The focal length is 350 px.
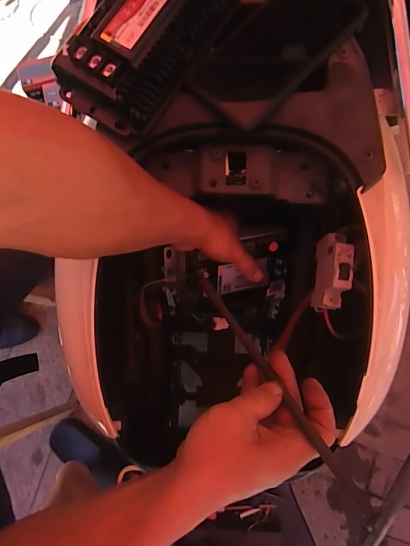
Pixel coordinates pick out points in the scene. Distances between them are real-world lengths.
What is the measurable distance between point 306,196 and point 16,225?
262 mm

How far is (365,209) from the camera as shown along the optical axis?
0.32 m

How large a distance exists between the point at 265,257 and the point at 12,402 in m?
0.85

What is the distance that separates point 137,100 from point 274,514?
647mm

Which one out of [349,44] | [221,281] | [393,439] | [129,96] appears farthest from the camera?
[393,439]

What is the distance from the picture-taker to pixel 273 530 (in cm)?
58.1

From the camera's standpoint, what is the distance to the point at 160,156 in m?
0.35

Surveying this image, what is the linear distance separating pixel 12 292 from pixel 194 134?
379 millimetres

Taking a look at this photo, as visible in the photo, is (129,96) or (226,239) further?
(226,239)

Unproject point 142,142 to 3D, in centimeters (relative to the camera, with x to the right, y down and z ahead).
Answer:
(-5.6, -11.6, 31.6)

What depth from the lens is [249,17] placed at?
0.32 meters

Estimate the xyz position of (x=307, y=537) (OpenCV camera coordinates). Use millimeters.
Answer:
(165, 426, 571)

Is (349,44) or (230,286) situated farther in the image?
(230,286)

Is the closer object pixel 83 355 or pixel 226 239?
pixel 83 355

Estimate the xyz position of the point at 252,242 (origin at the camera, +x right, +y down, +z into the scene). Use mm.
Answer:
(59, -38, 441)

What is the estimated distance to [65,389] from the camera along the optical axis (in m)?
0.94

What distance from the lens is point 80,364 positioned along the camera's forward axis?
0.33 metres

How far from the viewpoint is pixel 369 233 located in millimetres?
316

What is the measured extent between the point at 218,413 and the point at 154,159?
243mm

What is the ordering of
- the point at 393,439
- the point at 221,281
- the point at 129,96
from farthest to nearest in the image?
the point at 393,439 > the point at 221,281 > the point at 129,96

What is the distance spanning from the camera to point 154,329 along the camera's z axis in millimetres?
698

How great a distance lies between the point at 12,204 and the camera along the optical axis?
0.589 ft

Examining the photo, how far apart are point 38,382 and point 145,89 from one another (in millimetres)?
892
